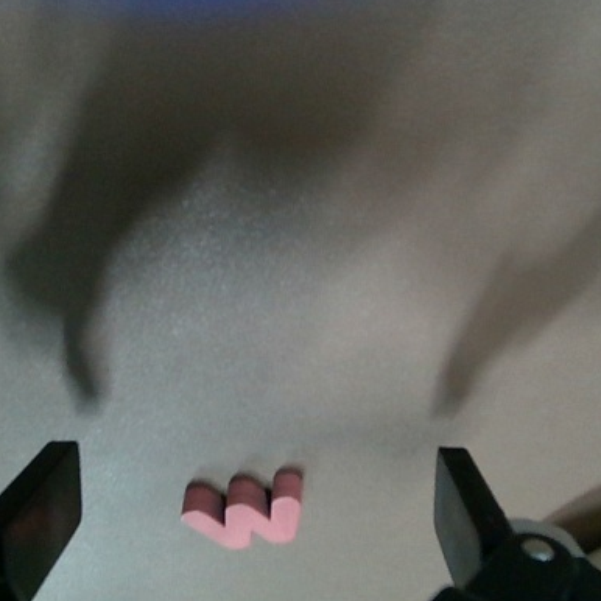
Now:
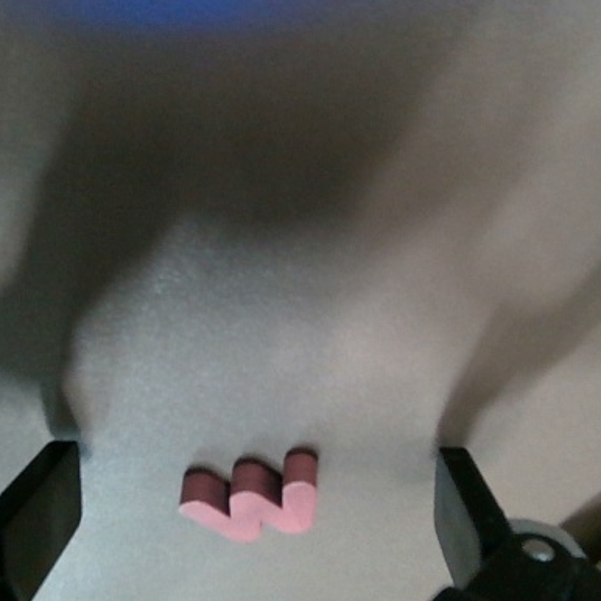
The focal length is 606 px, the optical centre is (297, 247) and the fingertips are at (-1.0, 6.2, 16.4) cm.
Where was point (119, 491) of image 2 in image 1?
[127, 499]
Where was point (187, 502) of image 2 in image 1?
[188, 511]
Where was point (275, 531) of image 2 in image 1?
[263, 541]
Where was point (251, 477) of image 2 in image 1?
[244, 491]
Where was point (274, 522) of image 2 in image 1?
[263, 532]
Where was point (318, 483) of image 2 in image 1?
[303, 499]
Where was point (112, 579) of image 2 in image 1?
[115, 581]
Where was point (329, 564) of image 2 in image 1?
[311, 572]
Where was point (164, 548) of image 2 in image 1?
[163, 554]
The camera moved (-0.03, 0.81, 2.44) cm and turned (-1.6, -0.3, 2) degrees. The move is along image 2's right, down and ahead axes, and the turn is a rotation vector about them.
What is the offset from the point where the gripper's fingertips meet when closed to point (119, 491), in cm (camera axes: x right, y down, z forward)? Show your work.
In image 1: (127, 499)
Lens distortion: small
With the camera's turn undone = (127, 499) rotated by (1.6, 0.3, -2) degrees = (141, 485)
Parallax in x = 141 − 119 = 22 px
Pixels from centre = 141 − 297 = -156 px
Depth = (focal length × move right − pixels from centre × move ahead) / parallax = (606 × (-0.03) − (-156) × 2.44) / 22 = (-18.18 − (-380.64)) / 22 = 362.46 / 22 = 16.5 cm
Right of the camera = (x − centre x) × depth / focal length = (119 − 297) × 16.5 / 606 = -4.8 cm
Down from the camera = (y − centre y) × depth / focal length = (491 − 247) × 16.5 / 606 = 6.6 cm
From the fingertips = (right, down, depth) − fingertips = (-4.8, 6.6, 16.5) − (-1.0, 6.2, 16.4) = (-3.8, 0.4, 0.1) cm
If I closed now, would that point be between the fingertips? maybe
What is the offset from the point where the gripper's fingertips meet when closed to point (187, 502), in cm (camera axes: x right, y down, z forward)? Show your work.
In image 1: (188, 511)
Lens distortion: small
With the camera's turn undone = (188, 511) rotated by (1.6, 0.3, -2) degrees = (201, 494)
Parallax in x = 201 − 187 = 14 px
Pixels from centre = 201 − 297 = -96 px
Depth = (focal length × move right − pixels from centre × move ahead) / parallax = (606 × (-0.03) − (-96) × 2.44) / 14 = (-18.18 − (-234.24)) / 14 = 216.06 / 14 = 15.4 cm
Right of the camera = (x − centre x) × depth / focal length = (187 − 297) × 15.4 / 606 = -2.8 cm
Down from the camera = (y − centre y) × depth / focal length = (502 − 247) × 15.4 / 606 = 6.5 cm
From the fingertips = (right, down, depth) − fingertips = (-2.8, 6.5, 15.4) − (-1.0, 6.2, 16.4) = (-1.8, 0.3, -1.0) cm
If I closed now, would that point be between the fingertips? yes
